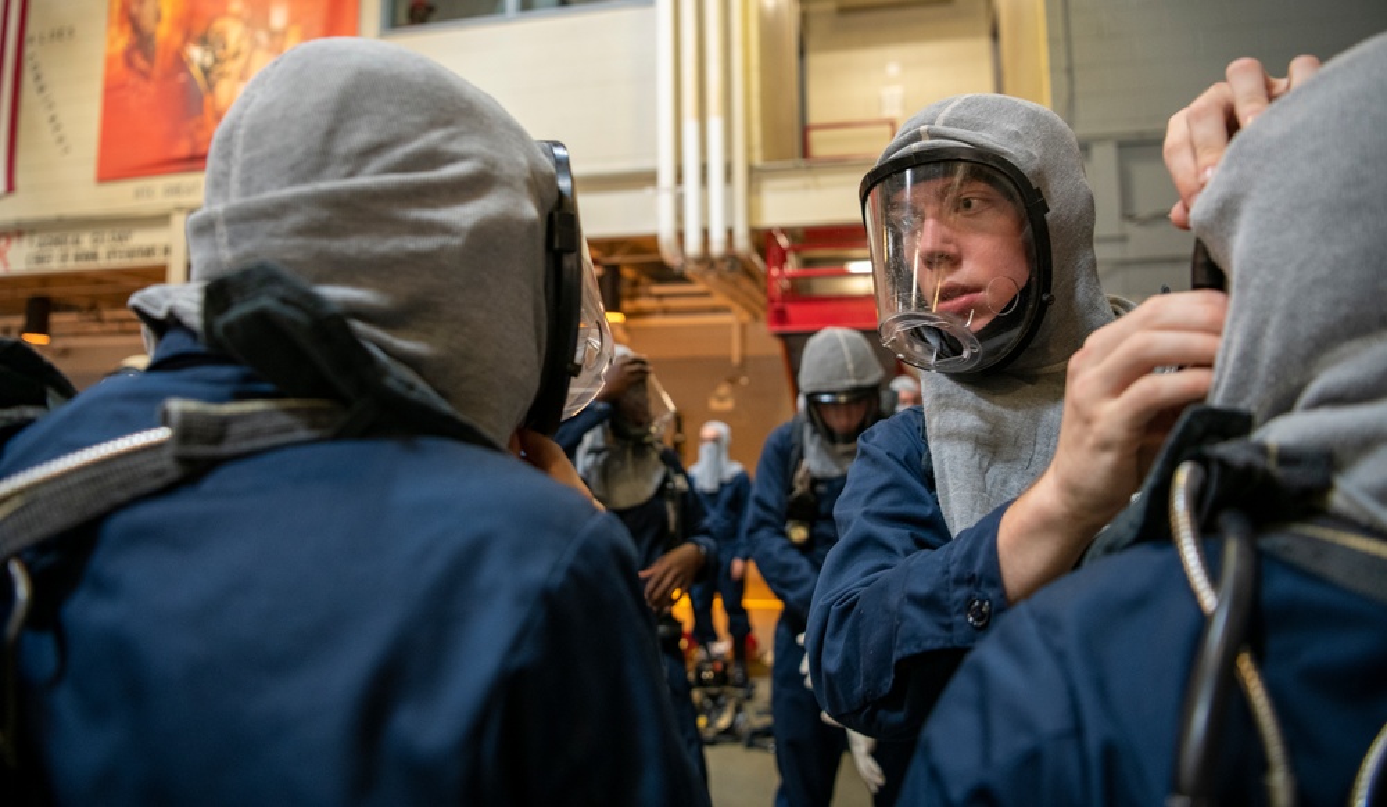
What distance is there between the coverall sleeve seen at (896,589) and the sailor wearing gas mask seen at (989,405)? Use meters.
0.214 metres
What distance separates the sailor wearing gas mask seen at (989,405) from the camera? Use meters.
0.923 metres
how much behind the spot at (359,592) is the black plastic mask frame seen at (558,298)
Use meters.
0.209 metres
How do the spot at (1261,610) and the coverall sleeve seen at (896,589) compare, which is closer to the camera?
the spot at (1261,610)
